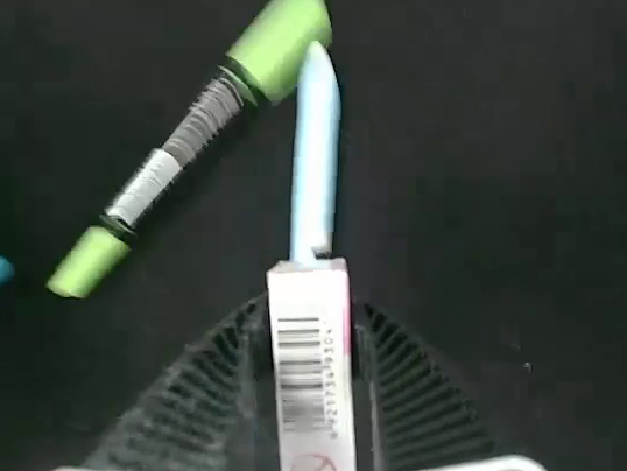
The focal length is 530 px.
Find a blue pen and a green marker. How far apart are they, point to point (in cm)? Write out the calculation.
Blue pen: at (316, 146), depth ≈ 19.5 cm
Green marker: at (194, 146), depth ≈ 19.8 cm
Gap in the image plane ≈ 4.6 cm
Depth gap = 19.8 - 19.5 = 0.3 cm
Total distance = √(gap in the image plane² + depth gap²) = √(4.6² + 0.3²) = 4.6 cm
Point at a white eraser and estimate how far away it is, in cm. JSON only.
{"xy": [310, 379], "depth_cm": 12.5}
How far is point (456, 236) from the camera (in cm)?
20.1
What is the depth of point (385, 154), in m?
0.20
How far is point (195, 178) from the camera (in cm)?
19.9
